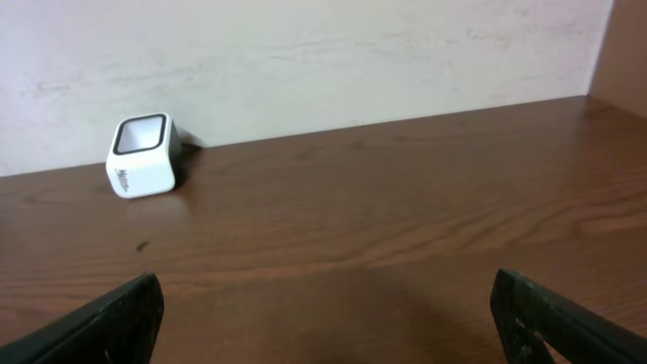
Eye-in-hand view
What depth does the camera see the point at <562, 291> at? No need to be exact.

Close to 270 millimetres.

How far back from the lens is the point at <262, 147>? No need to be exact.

584 millimetres, roughly.

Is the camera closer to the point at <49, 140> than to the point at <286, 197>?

No

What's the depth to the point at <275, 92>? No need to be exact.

Roughly 569 millimetres.

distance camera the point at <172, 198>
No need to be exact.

The camera is 470 millimetres from the point at <172, 198>.

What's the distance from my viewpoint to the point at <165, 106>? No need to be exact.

567 millimetres, roughly.

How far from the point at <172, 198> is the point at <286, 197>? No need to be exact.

Close to 171 millimetres.

